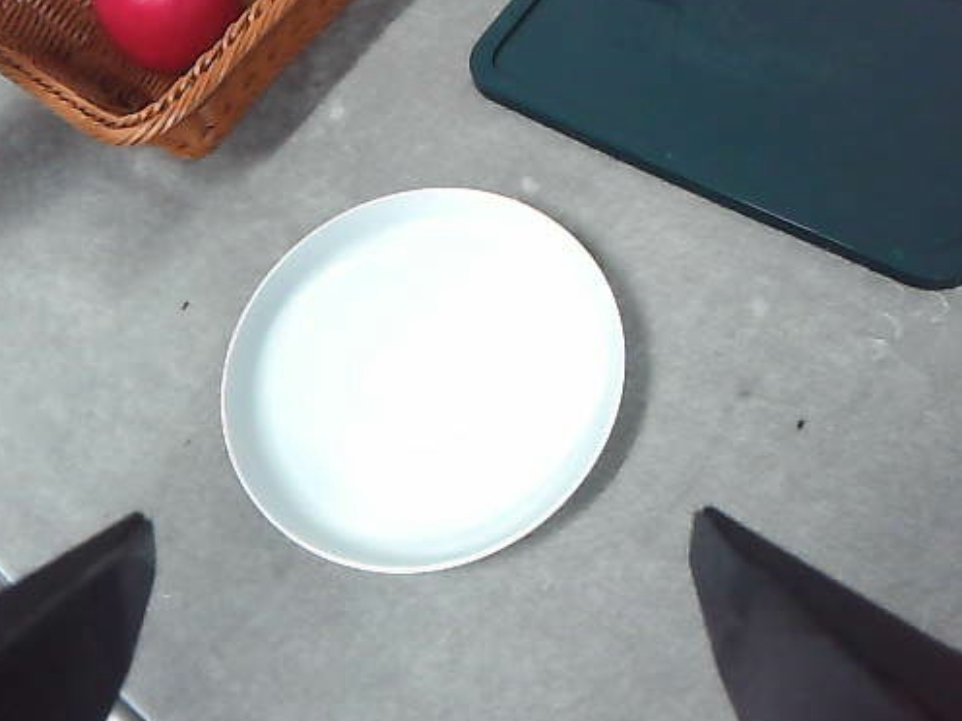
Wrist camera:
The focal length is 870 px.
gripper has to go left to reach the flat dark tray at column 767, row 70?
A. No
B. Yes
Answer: A.
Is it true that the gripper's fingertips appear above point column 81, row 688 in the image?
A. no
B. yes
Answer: B.
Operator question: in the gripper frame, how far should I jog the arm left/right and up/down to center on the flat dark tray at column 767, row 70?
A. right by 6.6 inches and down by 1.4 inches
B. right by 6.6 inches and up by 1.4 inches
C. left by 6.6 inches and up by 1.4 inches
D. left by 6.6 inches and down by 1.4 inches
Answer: B.
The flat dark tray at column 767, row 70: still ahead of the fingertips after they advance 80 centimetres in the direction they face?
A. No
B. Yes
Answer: A.
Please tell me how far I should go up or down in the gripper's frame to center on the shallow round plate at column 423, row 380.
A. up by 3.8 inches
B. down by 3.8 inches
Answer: B.
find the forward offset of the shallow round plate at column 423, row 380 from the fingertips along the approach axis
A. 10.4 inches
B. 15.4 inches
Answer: A.
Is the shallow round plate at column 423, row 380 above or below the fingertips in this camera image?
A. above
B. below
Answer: A.
